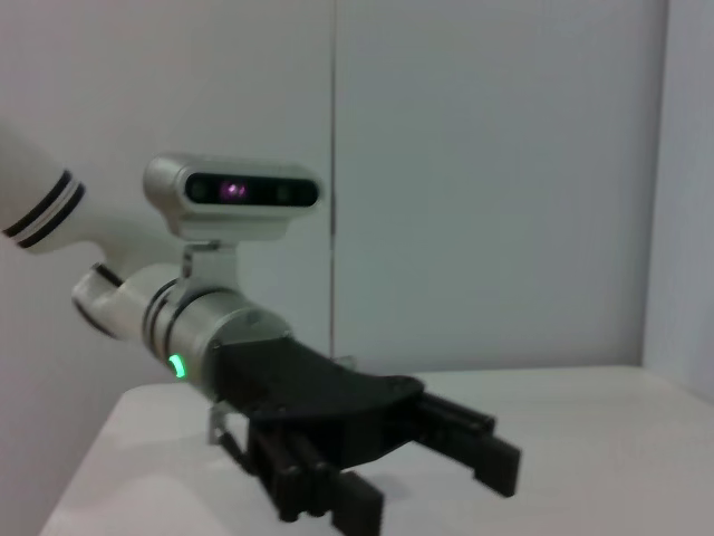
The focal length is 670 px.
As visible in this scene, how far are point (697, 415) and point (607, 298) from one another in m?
0.18

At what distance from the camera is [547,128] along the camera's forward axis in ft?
2.40

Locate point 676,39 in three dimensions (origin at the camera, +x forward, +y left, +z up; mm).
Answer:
(709, -324, 241)

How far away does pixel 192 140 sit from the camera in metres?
0.68

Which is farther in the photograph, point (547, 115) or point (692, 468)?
point (547, 115)

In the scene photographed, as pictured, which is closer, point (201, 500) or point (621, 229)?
point (201, 500)

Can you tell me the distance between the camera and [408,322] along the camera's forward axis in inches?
29.74

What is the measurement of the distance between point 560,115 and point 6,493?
0.73m

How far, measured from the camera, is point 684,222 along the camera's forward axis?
0.71 m

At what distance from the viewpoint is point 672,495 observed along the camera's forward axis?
1.635 feet

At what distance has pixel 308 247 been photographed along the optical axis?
723mm

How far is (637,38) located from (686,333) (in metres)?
0.32

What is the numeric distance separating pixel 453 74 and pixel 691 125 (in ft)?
0.81

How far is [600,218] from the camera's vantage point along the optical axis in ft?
2.49

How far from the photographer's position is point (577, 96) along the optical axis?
0.73m

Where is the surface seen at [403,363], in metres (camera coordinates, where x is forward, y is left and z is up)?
(0.765, -0.044, -0.105)

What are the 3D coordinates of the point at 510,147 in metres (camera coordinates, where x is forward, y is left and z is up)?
(0.729, -0.157, 0.133)

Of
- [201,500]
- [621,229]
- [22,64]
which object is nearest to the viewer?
[201,500]

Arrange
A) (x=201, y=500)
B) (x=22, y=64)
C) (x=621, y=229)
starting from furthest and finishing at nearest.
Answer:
(x=621, y=229) → (x=22, y=64) → (x=201, y=500)

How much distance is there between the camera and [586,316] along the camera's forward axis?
781mm

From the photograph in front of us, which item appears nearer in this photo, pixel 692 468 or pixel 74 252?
pixel 692 468

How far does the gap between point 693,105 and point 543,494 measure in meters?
0.43

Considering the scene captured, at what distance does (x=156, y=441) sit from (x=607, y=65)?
0.59 meters
